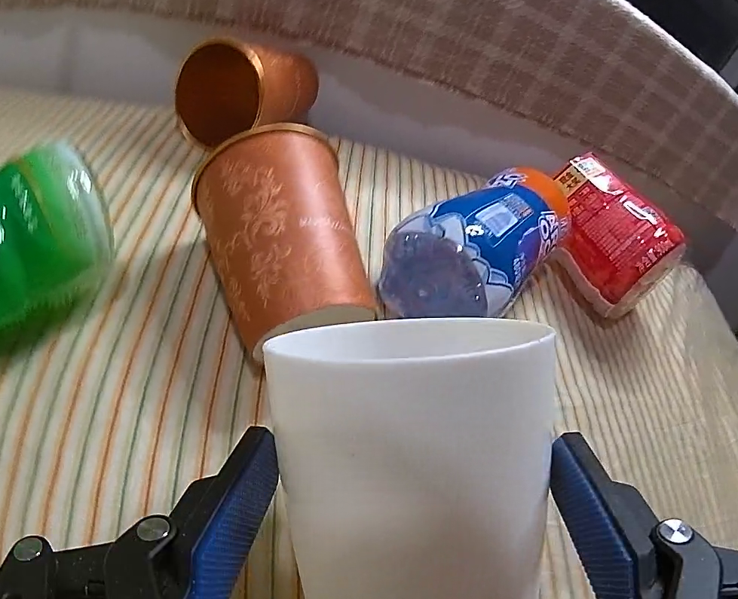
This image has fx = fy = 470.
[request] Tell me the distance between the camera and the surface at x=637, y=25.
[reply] around 276 mm
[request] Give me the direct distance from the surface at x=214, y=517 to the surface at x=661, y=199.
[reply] around 499 mm
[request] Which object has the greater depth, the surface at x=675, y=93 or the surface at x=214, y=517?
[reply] the surface at x=675, y=93
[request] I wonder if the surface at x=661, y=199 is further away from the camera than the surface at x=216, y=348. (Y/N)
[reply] Y
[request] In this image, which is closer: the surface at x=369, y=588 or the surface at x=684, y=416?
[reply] the surface at x=369, y=588
